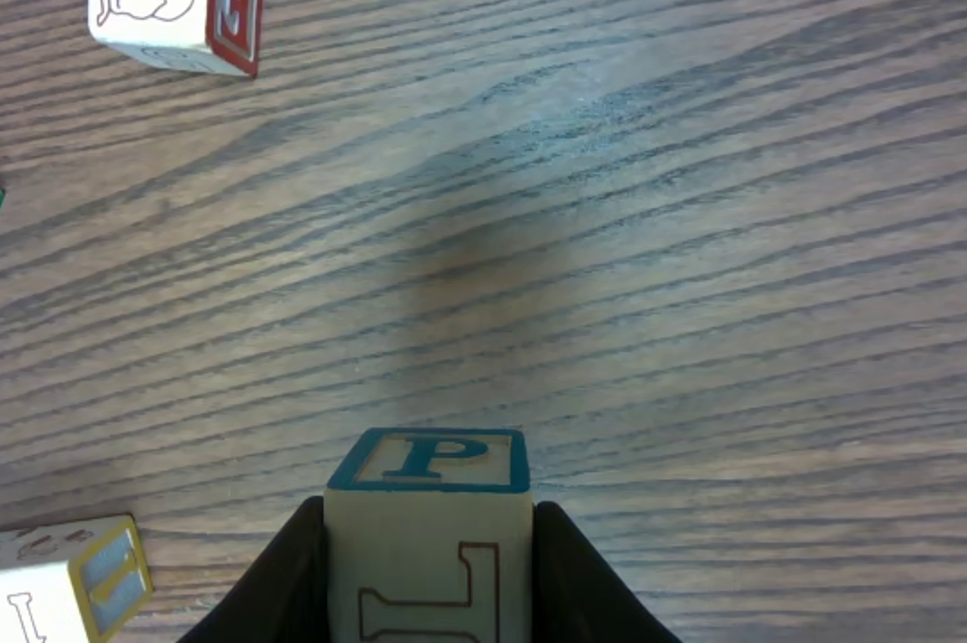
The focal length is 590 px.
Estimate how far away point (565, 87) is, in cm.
16.2
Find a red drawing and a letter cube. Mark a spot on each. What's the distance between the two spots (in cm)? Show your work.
Red drawing: at (432, 613), depth ≈ 8.0 cm
Letter cube: at (428, 510), depth ≈ 7.9 cm
Gap in the image plane ≈ 1.4 cm
Depth gap = 8.0 - 7.9 = 0.1 cm
Total distance = √(gap in the image plane² + depth gap²) = √(1.4² + 0.1²) = 1.4 cm
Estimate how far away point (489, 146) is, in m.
0.166
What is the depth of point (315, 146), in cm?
17.1
